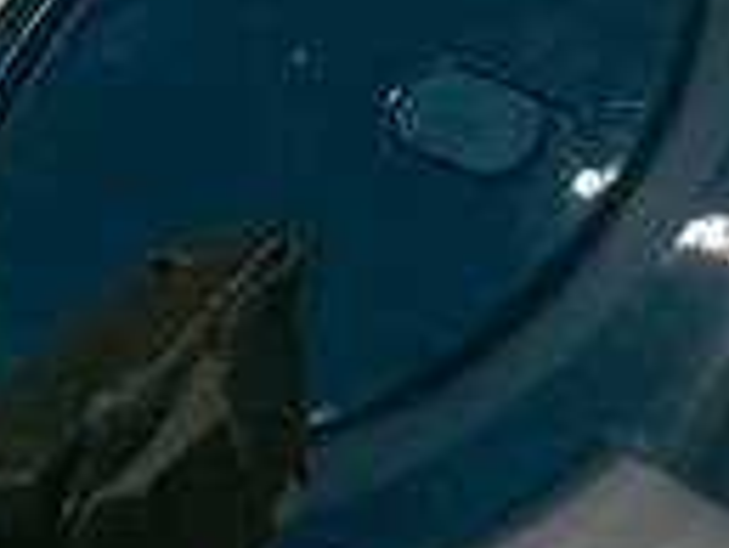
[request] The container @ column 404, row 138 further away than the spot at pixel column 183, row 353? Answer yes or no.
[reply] Yes
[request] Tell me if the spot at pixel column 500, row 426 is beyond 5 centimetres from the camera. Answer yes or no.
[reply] Yes
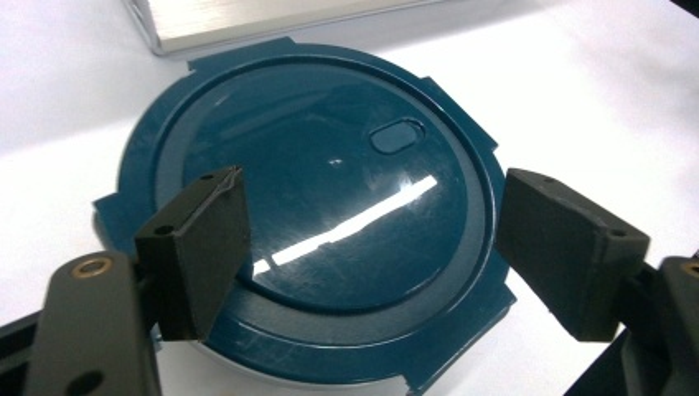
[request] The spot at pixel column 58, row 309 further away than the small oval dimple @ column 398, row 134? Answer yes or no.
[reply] No
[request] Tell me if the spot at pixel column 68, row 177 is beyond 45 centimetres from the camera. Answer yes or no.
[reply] No
